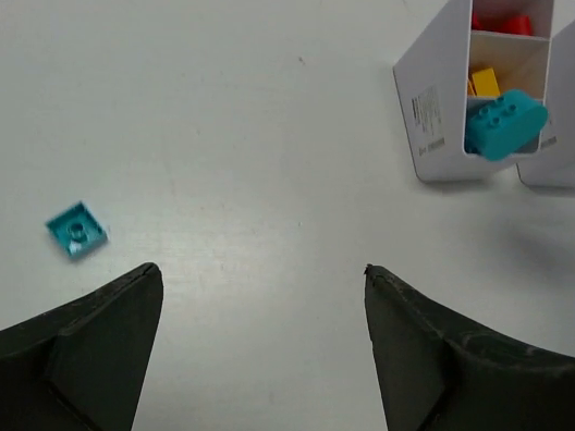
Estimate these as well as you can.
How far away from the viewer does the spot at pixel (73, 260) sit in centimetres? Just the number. 33.1
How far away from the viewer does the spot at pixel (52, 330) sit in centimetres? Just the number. 8.4
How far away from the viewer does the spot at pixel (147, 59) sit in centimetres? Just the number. 39.8
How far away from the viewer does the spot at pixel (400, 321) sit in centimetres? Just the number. 10.5
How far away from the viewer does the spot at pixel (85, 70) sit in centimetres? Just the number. 37.6
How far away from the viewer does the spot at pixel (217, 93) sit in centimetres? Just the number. 41.0
